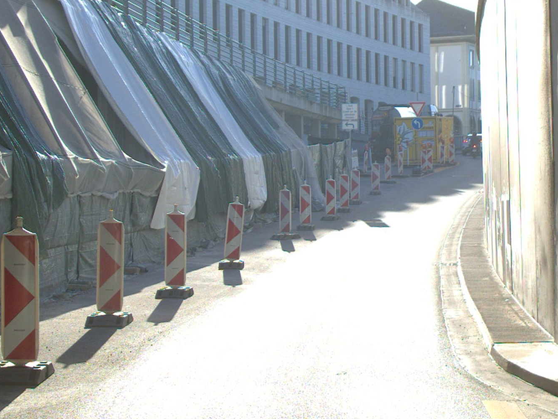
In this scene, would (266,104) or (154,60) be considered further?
(266,104)

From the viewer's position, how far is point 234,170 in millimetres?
34094

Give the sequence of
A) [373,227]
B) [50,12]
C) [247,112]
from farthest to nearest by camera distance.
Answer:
1. [247,112]
2. [373,227]
3. [50,12]

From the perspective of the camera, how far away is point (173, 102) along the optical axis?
31.7m

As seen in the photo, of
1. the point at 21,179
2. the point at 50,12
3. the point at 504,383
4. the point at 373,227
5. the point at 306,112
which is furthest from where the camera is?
the point at 306,112

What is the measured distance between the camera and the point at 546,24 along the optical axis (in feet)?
49.9

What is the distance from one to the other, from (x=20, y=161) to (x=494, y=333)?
6.36m

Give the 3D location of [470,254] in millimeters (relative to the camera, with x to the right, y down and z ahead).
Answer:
(3989, 934, 29877)

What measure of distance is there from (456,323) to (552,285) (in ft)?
7.71

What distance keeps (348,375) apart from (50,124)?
961cm

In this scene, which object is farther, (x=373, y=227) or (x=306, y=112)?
(x=306, y=112)

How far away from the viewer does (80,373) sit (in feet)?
40.2

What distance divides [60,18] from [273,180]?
14978 millimetres

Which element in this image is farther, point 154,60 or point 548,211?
point 154,60

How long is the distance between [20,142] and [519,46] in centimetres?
682

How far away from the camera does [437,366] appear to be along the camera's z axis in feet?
42.3

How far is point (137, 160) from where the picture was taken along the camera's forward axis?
24789mm

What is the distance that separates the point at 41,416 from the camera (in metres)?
9.95

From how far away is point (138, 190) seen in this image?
2478 cm

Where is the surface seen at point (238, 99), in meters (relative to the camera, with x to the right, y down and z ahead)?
(-1.18, -3.21, 42.11)

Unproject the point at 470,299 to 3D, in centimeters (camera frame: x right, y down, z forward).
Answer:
(270, 126, 2015)

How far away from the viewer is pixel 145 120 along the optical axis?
28530 millimetres

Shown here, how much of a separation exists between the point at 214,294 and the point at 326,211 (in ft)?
83.0
